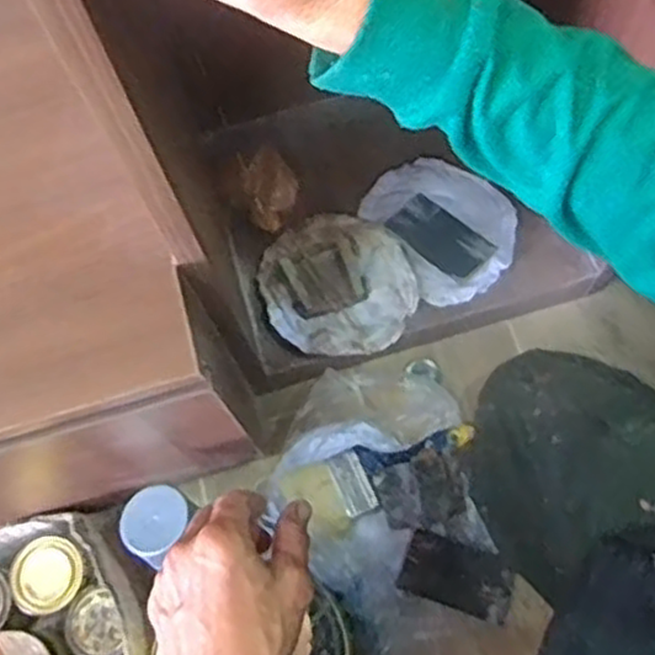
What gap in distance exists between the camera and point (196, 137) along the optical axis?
0.936 m

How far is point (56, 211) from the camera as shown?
2.050 ft

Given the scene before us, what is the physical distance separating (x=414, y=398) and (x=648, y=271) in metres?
0.585

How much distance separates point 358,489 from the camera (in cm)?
92.1

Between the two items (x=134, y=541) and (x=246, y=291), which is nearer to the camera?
(x=134, y=541)

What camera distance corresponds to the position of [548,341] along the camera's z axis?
3.321 feet

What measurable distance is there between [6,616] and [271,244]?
0.495 m

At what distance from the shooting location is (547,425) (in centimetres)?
78.4

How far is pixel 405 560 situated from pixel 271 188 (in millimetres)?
461

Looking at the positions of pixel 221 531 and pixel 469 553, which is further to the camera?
pixel 469 553

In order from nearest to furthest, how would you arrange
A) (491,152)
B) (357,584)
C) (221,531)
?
(491,152) < (221,531) < (357,584)

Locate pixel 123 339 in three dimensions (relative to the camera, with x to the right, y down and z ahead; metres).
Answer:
(-0.148, 0.008, 0.588)

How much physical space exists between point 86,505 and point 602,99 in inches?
28.70

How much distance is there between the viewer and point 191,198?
951 mm

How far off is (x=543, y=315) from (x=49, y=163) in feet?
2.090

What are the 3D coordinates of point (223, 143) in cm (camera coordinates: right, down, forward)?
(-12.4, -22.0, 94.8)

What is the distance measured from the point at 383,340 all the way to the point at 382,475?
6.06 inches

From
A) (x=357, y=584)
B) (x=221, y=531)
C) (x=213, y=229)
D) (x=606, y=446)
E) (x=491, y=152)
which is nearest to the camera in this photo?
(x=491, y=152)

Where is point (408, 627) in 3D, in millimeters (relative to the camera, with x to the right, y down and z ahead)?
(87, 319, 871)

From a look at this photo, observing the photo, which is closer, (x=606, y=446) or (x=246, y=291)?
(x=606, y=446)

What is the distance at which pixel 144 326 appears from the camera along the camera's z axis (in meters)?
0.588

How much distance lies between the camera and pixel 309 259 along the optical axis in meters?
0.946

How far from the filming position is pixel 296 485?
3.039ft
